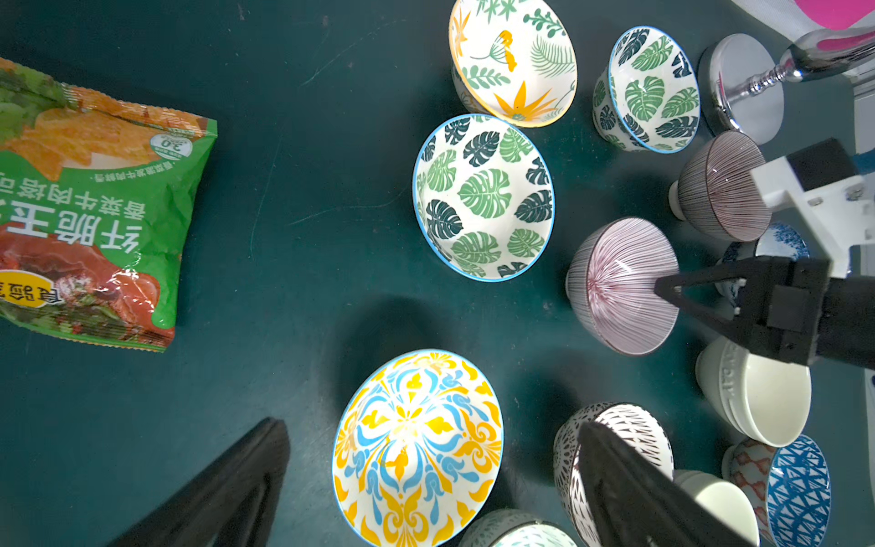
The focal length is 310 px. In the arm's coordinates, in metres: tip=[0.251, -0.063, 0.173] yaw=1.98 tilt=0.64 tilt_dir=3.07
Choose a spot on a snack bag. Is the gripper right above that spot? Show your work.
Snack bag: at (95, 213)
Spot straight below the gripper: (367, 350)
Offset right in the image ≈ -0.156 m
Offset up in the image ≈ 0.085 m
Image right, in the arm's axes = (cos(yaw), sin(yaw)) = (cos(1.98), sin(1.98)) = (-0.398, 0.917)
Image up, in the arm's axes = (-sin(yaw), cos(yaw)) = (-0.917, -0.398)
Move = offset right · image right + offset up · image up = -0.156 · (-0.398, 0.917) + 0.085 · (-0.917, -0.398) = (-0.016, -0.177) m
Goal = tip + move = (0.251, -0.063) + (-0.016, -0.177) = (0.235, -0.240) m
Length of the move = √((-0.016)² + (-0.177)²) = 0.178 m
Lined up (within 0.02 m)? 0.178 ≥ 0.02, so no
